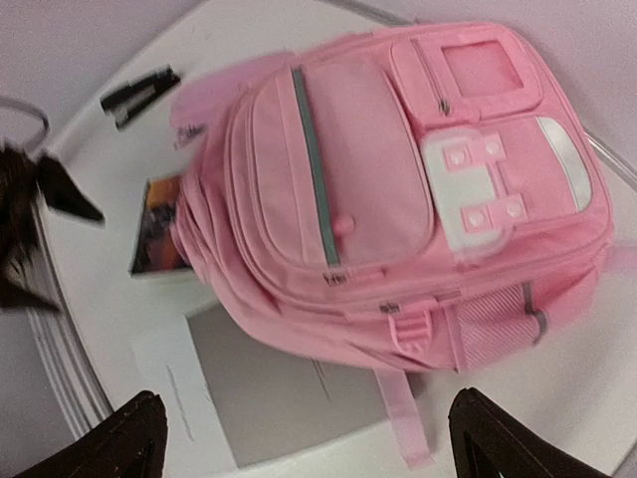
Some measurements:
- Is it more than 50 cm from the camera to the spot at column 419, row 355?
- No
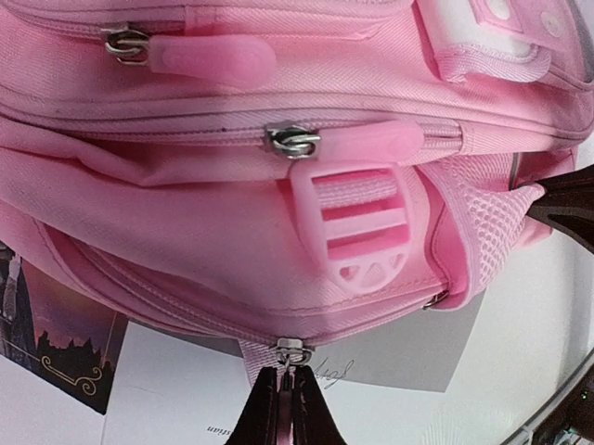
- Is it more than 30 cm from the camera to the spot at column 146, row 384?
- No
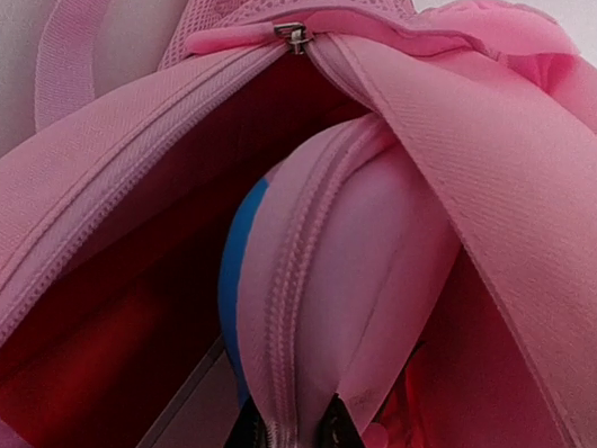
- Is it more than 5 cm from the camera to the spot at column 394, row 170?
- Yes
